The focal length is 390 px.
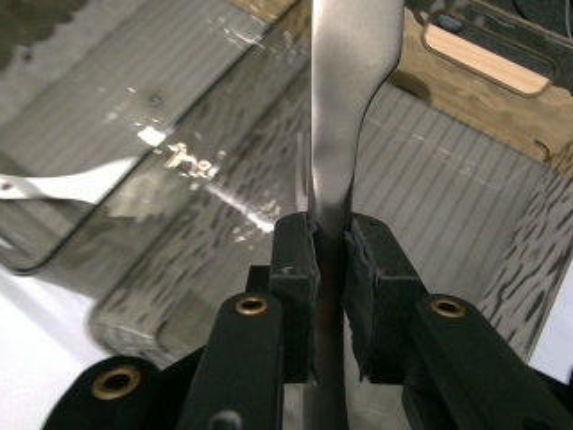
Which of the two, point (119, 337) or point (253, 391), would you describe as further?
point (119, 337)

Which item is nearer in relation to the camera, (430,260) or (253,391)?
(253,391)

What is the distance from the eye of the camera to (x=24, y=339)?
224mm

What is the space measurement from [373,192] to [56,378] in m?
0.22

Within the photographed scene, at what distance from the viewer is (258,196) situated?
25.3cm

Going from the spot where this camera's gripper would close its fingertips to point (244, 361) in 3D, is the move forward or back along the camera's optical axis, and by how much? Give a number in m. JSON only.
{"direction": "back", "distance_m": 0.057}

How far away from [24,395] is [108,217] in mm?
120

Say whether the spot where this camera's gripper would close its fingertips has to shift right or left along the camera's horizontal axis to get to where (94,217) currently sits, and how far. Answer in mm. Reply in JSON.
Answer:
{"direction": "left", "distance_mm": 94}

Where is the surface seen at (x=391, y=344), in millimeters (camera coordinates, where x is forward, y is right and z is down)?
(73, 20, 24)

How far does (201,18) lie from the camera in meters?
0.31

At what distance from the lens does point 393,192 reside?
256 mm

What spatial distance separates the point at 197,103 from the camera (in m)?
0.19

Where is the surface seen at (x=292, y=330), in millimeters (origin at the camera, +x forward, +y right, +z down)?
(72, 1, 21)

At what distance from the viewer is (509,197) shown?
0.25 m

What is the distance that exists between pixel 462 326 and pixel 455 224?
0.20 meters

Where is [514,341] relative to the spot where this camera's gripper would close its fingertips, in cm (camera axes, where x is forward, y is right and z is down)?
(5.4, 8.9, 4.8)

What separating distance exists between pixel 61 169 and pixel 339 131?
241mm

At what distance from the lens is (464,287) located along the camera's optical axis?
233 mm

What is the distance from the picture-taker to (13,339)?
0.734 feet

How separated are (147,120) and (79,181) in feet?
0.20

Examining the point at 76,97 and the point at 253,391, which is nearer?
the point at 253,391

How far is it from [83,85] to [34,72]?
0.03 metres

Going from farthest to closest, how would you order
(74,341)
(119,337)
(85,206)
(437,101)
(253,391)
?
(437,101), (85,206), (74,341), (119,337), (253,391)

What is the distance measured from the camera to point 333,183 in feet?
0.29

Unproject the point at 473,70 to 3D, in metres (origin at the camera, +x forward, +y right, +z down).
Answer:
(0.255, 0.124, -0.095)

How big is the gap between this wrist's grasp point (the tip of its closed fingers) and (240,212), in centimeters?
14.0

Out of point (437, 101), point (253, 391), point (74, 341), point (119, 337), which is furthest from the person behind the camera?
point (437, 101)
